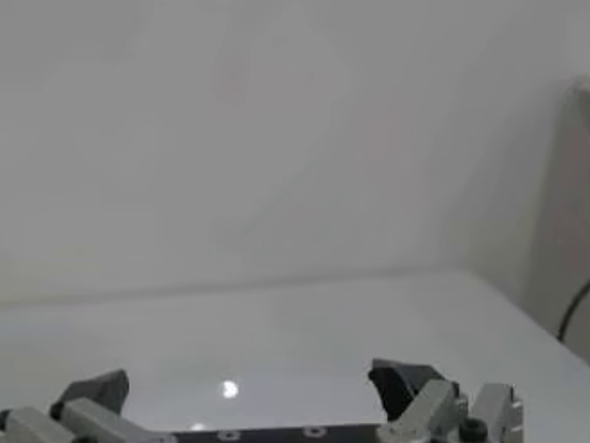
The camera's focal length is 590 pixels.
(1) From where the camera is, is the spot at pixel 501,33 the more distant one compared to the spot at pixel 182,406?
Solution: yes
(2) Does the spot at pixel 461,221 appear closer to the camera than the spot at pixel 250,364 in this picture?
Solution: no
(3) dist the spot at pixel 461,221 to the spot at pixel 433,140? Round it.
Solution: Looks like 4 in.
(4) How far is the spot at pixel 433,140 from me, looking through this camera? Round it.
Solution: Looks like 28 in.
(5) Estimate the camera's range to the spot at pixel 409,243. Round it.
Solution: The depth is 29 in.
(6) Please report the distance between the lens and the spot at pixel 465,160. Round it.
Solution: 28 in or so.
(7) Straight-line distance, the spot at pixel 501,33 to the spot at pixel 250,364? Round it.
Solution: ~18 in
